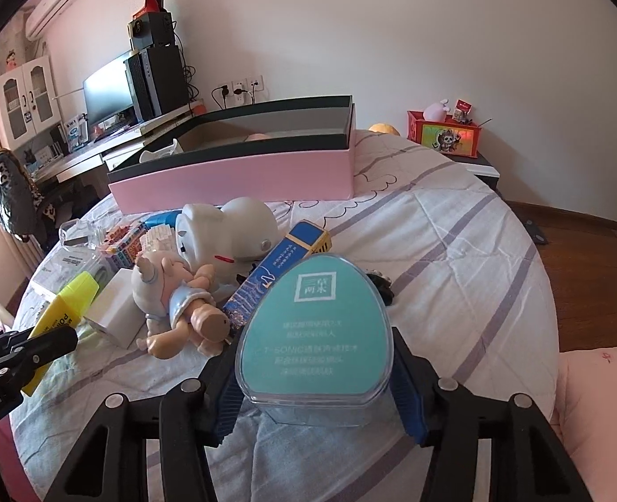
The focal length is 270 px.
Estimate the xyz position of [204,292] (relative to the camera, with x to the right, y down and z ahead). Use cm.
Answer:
(-4.9, 1.9, 12.3)

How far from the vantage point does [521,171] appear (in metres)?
1.21

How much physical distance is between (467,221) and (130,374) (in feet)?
0.82

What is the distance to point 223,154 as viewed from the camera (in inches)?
8.72

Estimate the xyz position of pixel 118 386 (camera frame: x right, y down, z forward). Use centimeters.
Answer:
(-10.8, 7.4, 11.2)

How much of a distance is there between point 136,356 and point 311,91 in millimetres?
1378

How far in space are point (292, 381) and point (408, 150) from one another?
12.33 inches

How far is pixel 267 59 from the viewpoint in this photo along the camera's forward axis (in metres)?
1.11

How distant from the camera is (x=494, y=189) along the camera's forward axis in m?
0.99

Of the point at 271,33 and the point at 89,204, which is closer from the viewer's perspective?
the point at 271,33

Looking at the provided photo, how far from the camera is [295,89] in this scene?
3.953 ft

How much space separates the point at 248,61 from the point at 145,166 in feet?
4.11

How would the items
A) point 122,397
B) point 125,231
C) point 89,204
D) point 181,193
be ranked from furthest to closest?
1. point 89,204
2. point 181,193
3. point 125,231
4. point 122,397

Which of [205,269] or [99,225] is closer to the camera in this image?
[205,269]

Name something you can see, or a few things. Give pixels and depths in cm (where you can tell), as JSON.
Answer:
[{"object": "teal lid", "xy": [318, 338], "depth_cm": 8.5}, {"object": "blue carton", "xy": [287, 263]}]

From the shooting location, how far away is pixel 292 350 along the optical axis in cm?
8.2

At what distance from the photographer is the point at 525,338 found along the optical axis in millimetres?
105

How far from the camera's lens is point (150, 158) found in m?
0.28
